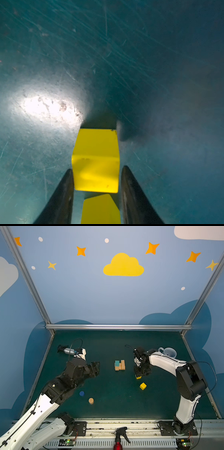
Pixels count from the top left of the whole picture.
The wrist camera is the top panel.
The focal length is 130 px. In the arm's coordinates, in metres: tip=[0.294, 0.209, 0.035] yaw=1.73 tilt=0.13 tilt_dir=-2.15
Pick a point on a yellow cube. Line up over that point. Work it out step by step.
Yellow cube: pixel (96, 160)
Going straight down, the gripper lands at: (92, 174)
Offset right in the image ≈ 0.003 m
Offset up in the image ≈ 0.017 m
Image right, in the arm's axes = (cos(yaw), sin(yaw)) = (cos(1.73), sin(1.73)) = (-0.159, 0.987)
Image up, in the arm's axes = (-sin(yaw), cos(yaw)) = (-0.987, -0.159)
Move = offset right · image right + offset up · image up = 0.003 · (-0.159, 0.987) + 0.017 · (-0.987, -0.159) = (-0.017, 0.000) m
Target = tip + move = (0.294, 0.209) + (-0.017, 0.000) = (0.277, 0.209) m
Distance to move = √((-0.017)² + 0.000²) = 0.017 m
Lined up before the move (within 0.02 m)? 0.017 < 0.02, so yes
